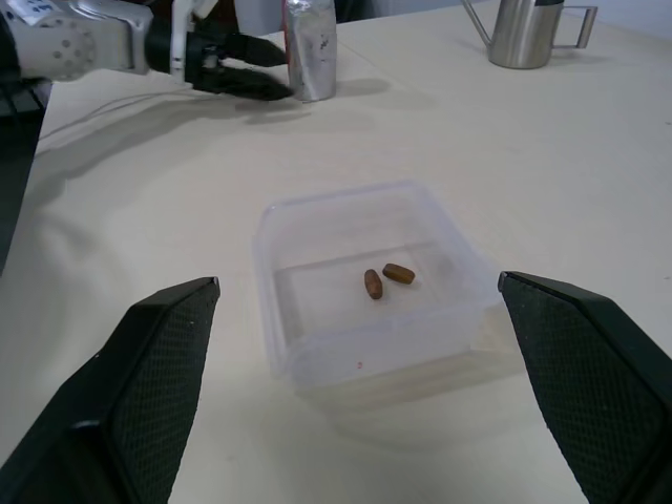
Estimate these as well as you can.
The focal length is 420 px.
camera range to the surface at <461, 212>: 30.7 cm
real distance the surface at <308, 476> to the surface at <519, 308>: 13.4 cm
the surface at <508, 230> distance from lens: 29.0 cm
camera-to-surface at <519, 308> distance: 9.6 cm
